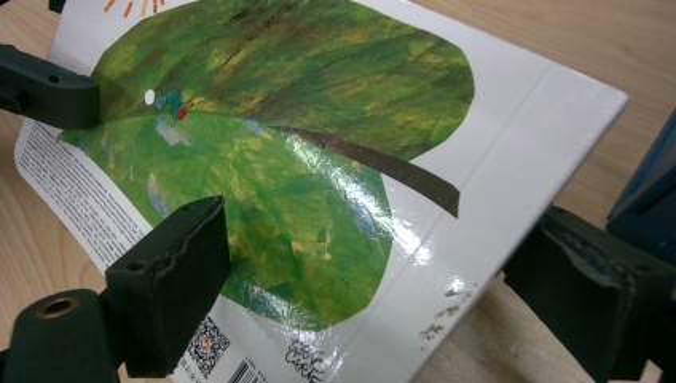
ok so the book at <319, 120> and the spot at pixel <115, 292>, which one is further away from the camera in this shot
the book at <319, 120>
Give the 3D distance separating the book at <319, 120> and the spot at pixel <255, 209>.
around 2.7cm
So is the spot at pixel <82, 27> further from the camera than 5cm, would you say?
yes
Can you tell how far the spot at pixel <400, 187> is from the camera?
around 7.5cm
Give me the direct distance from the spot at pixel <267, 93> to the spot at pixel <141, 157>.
around 4.9cm
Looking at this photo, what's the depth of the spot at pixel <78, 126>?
around 11.8cm
